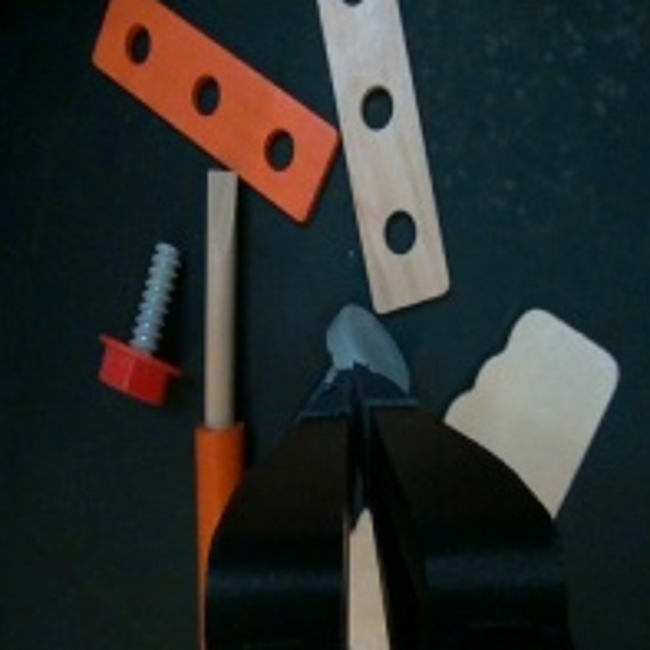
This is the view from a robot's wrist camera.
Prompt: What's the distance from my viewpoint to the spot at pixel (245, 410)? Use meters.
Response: Around 0.226 m.

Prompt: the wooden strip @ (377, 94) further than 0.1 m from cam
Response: Yes.

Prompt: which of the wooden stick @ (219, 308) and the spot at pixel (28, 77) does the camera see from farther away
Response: The spot at pixel (28, 77).

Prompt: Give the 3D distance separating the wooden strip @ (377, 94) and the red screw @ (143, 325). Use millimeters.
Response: Around 121 mm.

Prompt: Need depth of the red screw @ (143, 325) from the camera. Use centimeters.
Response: Around 22.1 cm.

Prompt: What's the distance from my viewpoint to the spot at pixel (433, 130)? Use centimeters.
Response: Around 19.9 cm.

